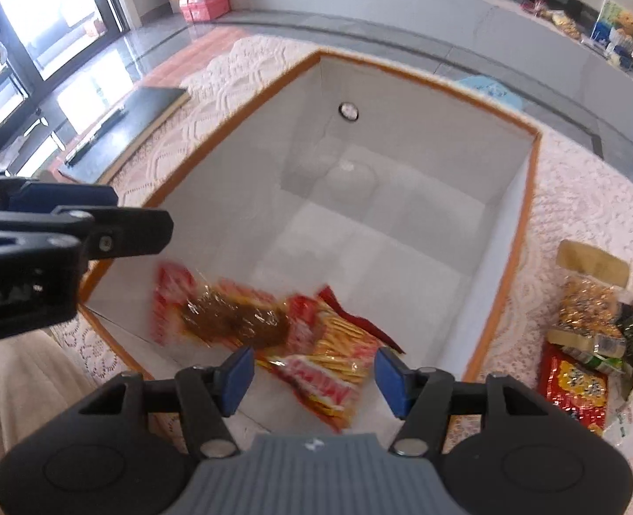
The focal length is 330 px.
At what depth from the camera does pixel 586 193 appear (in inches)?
12.24

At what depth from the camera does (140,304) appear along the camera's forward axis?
0.666 feet

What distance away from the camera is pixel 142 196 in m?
0.339

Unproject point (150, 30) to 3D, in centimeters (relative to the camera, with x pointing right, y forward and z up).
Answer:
(-114.3, 167.3, 160.3)

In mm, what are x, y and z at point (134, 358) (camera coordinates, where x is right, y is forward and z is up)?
(-105, 162, -56)

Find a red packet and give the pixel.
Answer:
(228, 316)

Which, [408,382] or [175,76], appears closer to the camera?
[408,382]

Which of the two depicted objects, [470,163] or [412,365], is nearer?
[412,365]

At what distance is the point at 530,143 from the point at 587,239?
0.168 metres

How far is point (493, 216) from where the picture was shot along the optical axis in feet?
0.948

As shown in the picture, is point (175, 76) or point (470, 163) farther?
point (175, 76)

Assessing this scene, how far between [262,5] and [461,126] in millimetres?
1920

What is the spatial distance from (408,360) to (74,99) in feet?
7.318

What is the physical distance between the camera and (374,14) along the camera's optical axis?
1.285 meters

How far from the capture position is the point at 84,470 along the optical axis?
0.038 m

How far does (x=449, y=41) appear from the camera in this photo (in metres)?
1.211

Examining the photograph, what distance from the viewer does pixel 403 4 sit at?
1170 millimetres

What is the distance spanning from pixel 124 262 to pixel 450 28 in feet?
5.309
